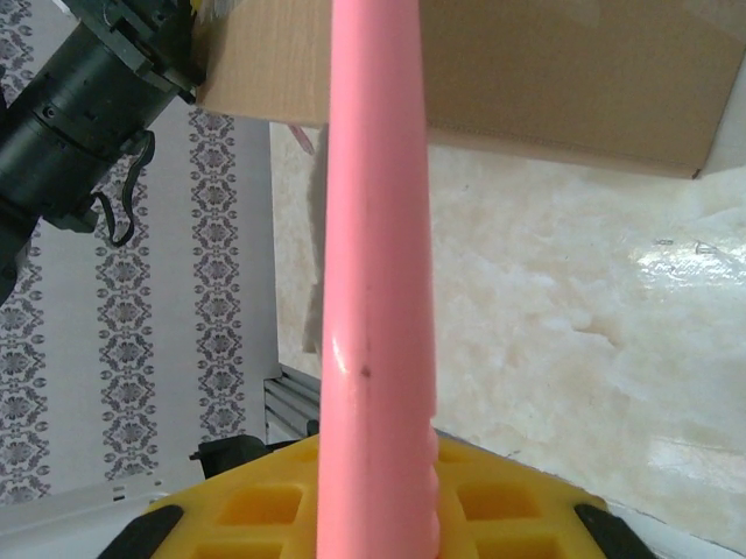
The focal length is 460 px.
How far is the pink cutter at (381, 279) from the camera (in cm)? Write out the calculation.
Real size ≈ 1.5 cm
Opposite edges: (324, 278), (432, 280)
Size in the image = sqrt((432 - 324)^2 + (280 - 278)^2) = 108 px
Depth = focal length * real size / size in the image = 460 * 1.5 / 108 = 6.4 cm
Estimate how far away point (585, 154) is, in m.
0.15
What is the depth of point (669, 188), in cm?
19.7
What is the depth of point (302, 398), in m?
0.63
